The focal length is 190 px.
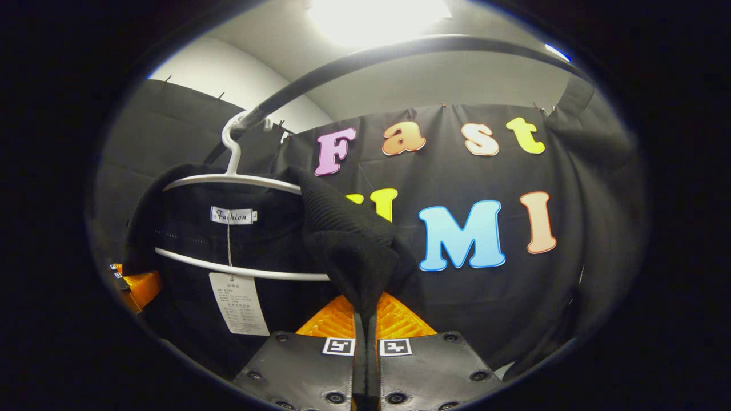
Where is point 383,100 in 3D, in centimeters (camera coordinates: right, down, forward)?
(22.9, -170.9, 210.4)

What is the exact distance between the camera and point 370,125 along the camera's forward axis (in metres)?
0.98

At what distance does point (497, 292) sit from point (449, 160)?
26.81 inches

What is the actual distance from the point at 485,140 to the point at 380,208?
64.6cm

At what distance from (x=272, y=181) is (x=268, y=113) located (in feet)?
0.26

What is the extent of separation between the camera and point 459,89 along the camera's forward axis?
1.67 m

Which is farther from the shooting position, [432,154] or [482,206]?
[432,154]

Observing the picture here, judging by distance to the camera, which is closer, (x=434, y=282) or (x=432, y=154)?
(x=434, y=282)

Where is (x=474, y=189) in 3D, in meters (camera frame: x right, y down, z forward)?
(0.448, -0.097, 0.666)

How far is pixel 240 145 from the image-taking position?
89.2 cm

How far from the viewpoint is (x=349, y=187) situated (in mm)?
892

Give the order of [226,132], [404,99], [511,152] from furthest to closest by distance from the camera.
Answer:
[404,99]
[511,152]
[226,132]

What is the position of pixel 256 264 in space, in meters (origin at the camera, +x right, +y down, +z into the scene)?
(-0.104, 0.058, 0.143)

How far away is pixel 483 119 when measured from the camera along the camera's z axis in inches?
28.62

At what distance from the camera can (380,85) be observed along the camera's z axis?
1.84 metres

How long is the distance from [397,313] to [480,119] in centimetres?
106.6

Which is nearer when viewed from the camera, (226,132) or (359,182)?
(226,132)

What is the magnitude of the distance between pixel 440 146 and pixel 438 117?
9.43 inches

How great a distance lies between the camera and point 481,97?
1687 millimetres

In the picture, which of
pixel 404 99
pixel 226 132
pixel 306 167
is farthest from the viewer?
pixel 404 99

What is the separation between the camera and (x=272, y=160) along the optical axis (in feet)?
3.70

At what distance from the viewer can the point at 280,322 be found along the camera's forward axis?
151mm

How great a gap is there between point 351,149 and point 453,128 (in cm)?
56.4
